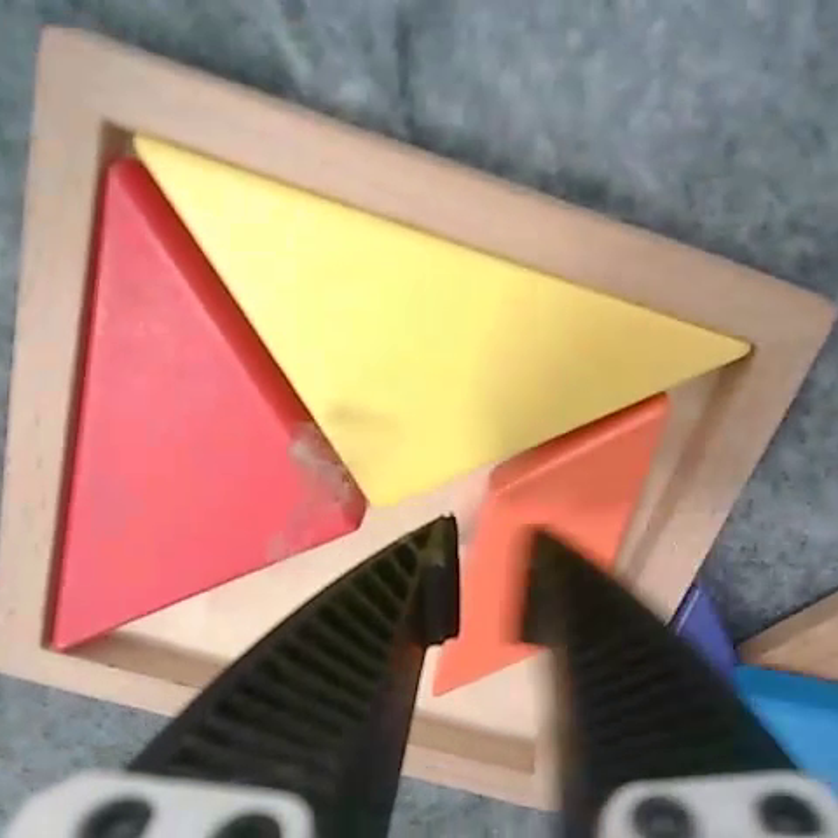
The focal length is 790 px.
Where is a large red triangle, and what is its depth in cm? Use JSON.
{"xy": [205, 479], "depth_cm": 14.0}
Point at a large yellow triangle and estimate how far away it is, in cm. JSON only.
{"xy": [437, 357], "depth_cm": 12.8}
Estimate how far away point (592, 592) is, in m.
0.109
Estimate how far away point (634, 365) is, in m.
0.128
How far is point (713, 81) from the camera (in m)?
0.118
